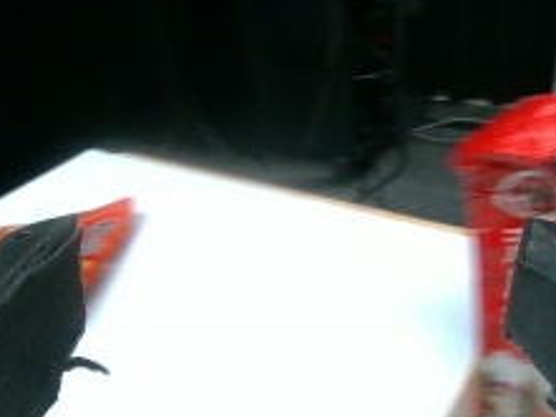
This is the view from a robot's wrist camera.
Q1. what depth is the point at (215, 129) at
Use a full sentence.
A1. The range from the camera to the point at (215, 129) is 1787mm.

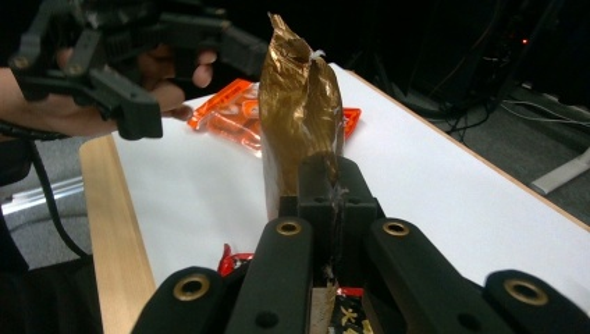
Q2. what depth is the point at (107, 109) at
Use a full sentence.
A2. The range from the camera to the point at (107, 109) is 149mm.

